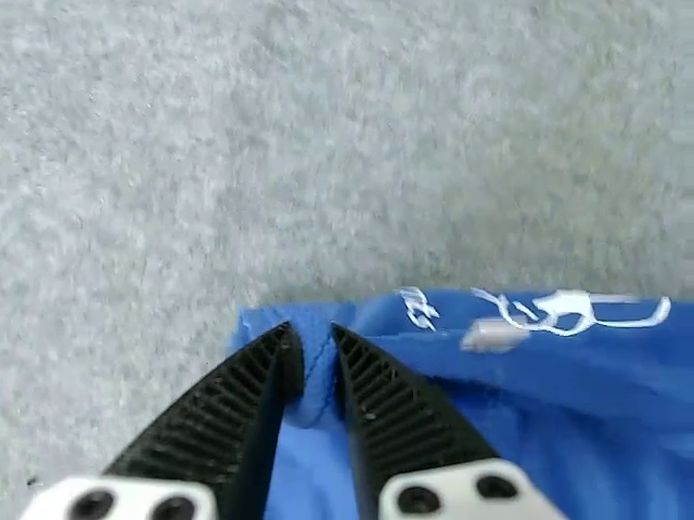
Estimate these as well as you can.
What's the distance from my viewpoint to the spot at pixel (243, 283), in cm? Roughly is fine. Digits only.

28

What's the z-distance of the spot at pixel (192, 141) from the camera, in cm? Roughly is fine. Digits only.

28

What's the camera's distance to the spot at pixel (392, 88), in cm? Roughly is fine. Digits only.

28

